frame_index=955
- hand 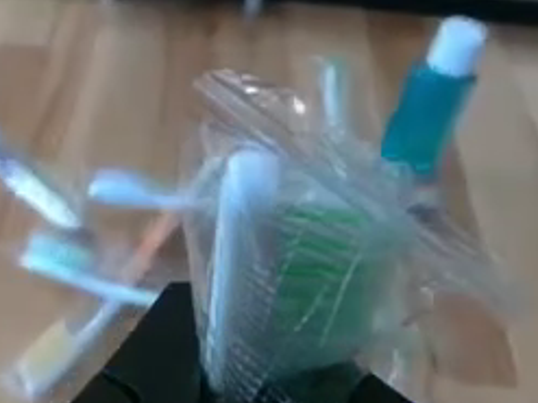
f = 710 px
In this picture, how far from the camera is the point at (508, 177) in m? 0.439 m
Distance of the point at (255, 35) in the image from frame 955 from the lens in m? 0.503 m
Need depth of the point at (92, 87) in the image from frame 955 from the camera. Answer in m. 0.436 m
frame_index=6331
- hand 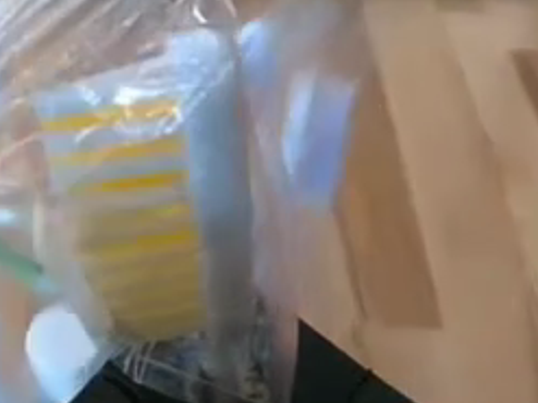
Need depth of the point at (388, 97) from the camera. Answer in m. 0.446 m
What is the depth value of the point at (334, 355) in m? 0.082 m
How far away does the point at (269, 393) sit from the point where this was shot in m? 0.075 m
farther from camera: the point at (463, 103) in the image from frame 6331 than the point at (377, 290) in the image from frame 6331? yes
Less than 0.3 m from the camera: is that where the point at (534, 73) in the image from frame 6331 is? no
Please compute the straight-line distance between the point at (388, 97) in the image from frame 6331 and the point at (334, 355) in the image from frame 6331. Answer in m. 0.378 m
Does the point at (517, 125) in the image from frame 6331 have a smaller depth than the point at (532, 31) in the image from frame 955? yes
